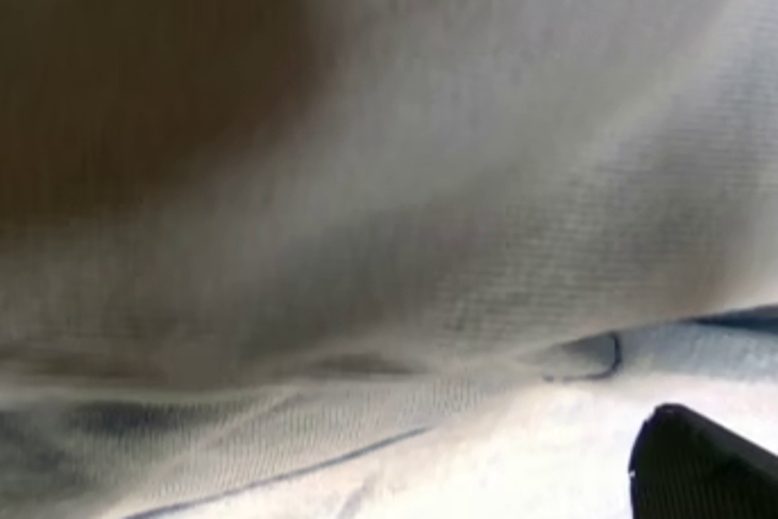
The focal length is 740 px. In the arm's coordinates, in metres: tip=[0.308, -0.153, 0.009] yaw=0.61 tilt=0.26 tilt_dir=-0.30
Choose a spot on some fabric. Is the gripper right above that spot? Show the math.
Fabric: pixel (175, 107)
Spot straight below the gripper: (276, 384)
Error right in the picture: about -0.010 m
Error up in the picture: about 0.045 m
Picture right, in the arm's axes = (cos(yaw), sin(yaw)) = (cos(0.61), sin(0.61)) = (0.820, 0.573)
Picture up, in the arm's axes = (-sin(yaw), cos(yaw)) = (-0.573, 0.820)
Move = error right * picture right + error up * picture up = -0.010 * (0.820, 0.573) + 0.045 * (-0.573, 0.820) = (-0.034, 0.031) m
Target = tip + move = (0.308, -0.153) + (-0.034, 0.031) = (0.274, -0.122) m
Distance to move = sqrt((-0.034)^2 + 0.031^2) = 0.046 m
Lined up (within 0.02 m)? 0.046 >= 0.02, so no
